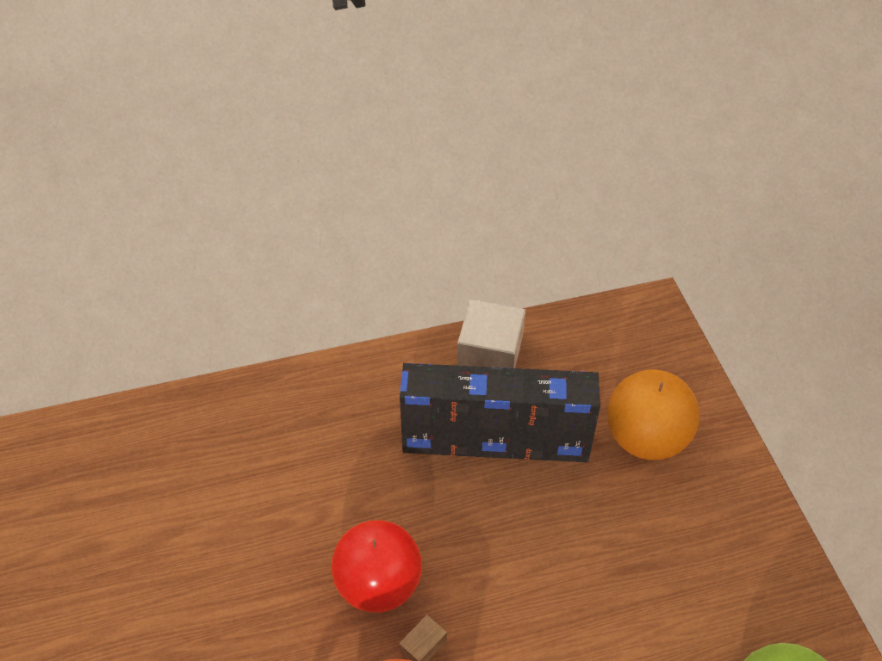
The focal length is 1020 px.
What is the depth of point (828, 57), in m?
2.431
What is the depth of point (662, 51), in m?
2.446
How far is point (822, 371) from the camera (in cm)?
184.4
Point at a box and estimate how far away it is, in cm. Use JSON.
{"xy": [499, 412], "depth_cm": 87.1}
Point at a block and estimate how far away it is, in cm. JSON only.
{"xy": [423, 640], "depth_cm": 80.2}
